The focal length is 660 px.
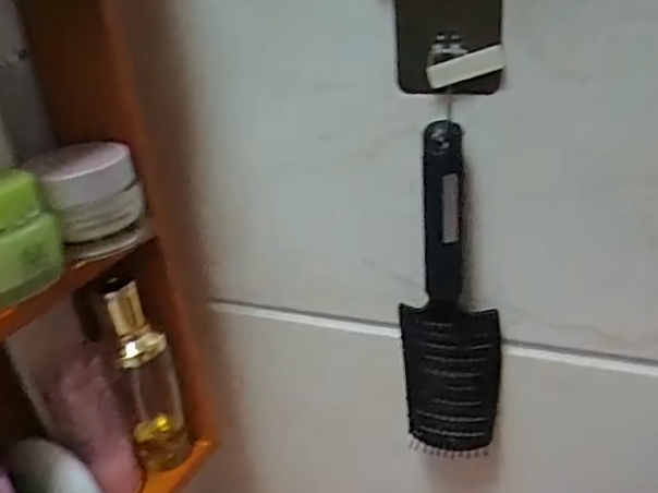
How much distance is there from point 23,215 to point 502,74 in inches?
11.18

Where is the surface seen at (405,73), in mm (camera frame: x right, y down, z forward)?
(49, -109, 416)

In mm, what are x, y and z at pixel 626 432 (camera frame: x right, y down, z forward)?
(221, 138, 488)

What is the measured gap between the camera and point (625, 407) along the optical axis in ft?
1.566

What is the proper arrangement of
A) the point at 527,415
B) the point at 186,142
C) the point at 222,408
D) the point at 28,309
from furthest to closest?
the point at 222,408 > the point at 186,142 > the point at 527,415 > the point at 28,309

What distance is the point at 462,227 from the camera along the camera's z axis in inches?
16.76

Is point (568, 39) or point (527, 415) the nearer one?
point (568, 39)

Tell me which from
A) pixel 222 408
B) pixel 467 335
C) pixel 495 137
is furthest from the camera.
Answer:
pixel 222 408

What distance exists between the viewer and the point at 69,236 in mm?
384

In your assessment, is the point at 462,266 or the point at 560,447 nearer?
the point at 462,266

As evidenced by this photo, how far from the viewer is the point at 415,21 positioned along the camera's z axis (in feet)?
1.251

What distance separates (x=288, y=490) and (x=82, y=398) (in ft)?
1.083

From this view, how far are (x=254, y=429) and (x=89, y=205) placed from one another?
37.6 cm

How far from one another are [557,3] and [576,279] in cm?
17.7

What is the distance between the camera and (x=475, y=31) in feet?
1.268

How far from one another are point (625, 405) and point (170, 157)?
420mm

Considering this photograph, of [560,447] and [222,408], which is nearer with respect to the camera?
[560,447]

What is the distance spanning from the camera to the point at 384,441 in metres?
0.617

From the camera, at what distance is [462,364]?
1.582 feet

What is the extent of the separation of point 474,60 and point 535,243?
5.06 inches

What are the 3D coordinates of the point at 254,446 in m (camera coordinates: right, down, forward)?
(-0.079, 0.211, 0.693)

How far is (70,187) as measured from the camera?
37.2cm

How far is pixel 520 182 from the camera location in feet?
1.387
